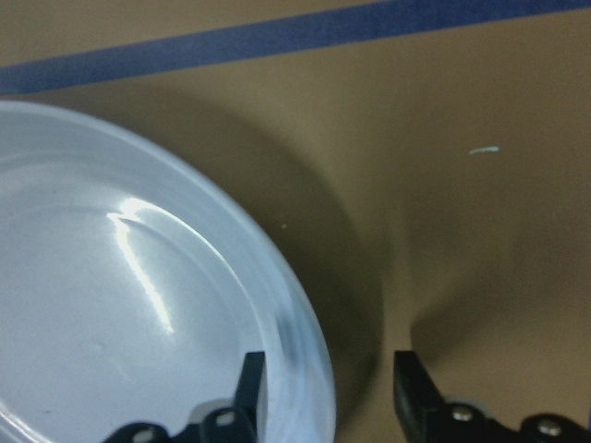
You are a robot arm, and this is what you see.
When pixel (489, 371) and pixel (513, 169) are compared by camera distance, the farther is pixel (489, 371).
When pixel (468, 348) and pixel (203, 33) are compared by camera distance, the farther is pixel (468, 348).
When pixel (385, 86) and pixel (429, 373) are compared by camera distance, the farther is pixel (429, 373).
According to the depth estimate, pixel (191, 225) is 0.151 m from the camera.
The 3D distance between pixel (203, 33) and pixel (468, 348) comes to 0.140 m.
